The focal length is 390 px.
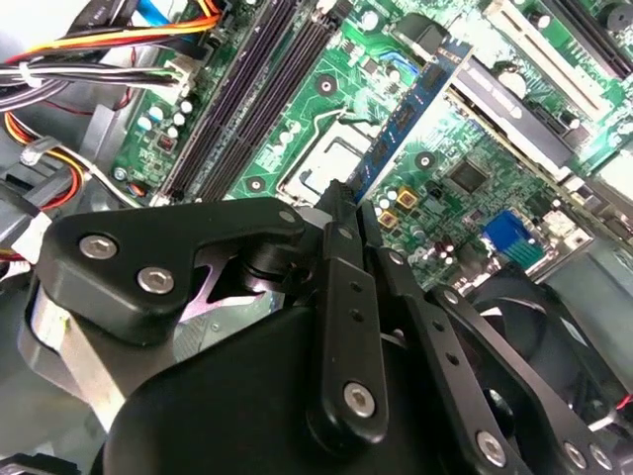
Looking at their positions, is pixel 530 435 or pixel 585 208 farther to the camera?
pixel 585 208

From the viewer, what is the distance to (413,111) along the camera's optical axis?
0.146m

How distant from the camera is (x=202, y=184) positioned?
0.798 ft

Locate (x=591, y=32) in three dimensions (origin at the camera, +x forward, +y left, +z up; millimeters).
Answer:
(191, -136, 100)

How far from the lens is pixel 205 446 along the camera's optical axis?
0.056 m

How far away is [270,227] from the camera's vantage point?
107 mm

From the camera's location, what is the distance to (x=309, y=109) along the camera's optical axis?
222mm

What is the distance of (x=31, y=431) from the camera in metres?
0.224

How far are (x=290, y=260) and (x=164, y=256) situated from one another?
41 millimetres

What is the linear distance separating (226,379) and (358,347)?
0.026 m

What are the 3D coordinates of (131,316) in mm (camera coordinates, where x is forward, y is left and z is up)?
(69, 32, -14)

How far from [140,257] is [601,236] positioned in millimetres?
241

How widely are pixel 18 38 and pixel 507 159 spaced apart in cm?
29.3

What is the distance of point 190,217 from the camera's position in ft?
0.312

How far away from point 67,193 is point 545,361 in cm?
26.6

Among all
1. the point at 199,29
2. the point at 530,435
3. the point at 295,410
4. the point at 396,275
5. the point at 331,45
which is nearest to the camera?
the point at 295,410

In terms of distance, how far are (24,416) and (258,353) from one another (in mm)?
236

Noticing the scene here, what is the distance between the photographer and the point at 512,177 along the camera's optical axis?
0.245 metres

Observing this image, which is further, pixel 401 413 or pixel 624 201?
pixel 624 201

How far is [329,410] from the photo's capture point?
0.062 metres

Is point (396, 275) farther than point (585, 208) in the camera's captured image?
No

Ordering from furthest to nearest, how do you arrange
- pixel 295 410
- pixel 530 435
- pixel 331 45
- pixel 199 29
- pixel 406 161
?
pixel 406 161 > pixel 331 45 > pixel 199 29 > pixel 530 435 > pixel 295 410

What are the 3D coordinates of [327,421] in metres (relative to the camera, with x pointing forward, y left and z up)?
(0.062, -0.002, -0.030)
